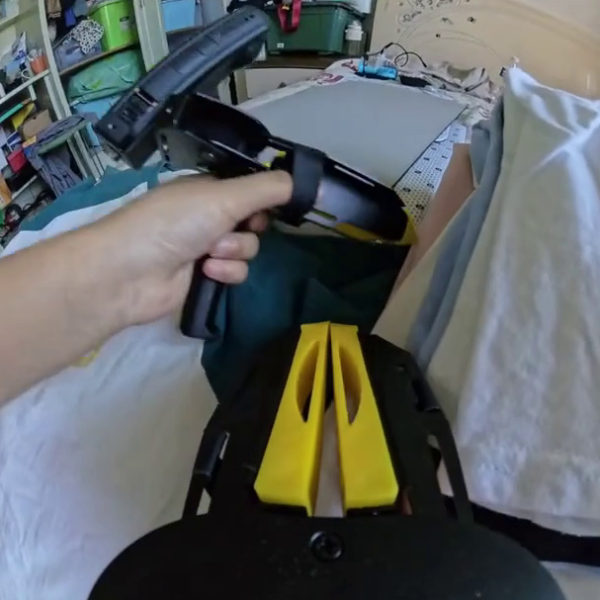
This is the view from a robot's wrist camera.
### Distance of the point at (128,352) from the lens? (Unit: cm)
25.5 cm

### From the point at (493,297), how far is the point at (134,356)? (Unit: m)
0.302 m

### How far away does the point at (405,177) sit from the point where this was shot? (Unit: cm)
46.0 cm

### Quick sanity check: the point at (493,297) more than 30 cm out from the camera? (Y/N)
N

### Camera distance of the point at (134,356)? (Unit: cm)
25.3 cm

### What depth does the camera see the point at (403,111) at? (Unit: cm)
77.1 cm

